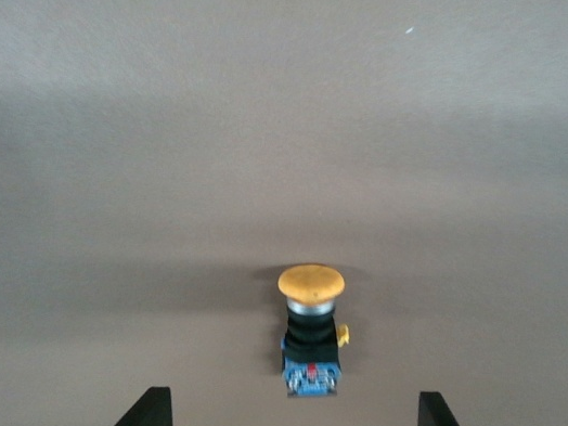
TCP line-up move for the button at column 312, row 330:
right: 0.5cm and up: 1.1cm
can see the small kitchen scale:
nope
